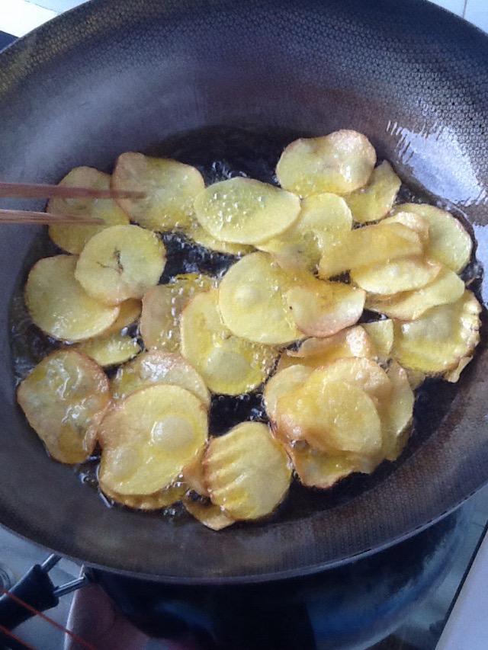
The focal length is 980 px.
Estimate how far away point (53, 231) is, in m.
0.587
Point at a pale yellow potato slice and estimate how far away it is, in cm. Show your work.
Location: (65, 403)
Edges: (61, 350), (70, 462)
Size in the image = sqrt((70 - 61)^2 + (462 - 350)^2) = 112 px
Physical size ≈ 6.2 cm
Depth = focal length * physical size / size in the image = 980 * 6.2 / 112 = 54.2 cm
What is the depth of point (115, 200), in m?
0.595
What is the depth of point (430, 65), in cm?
60.4
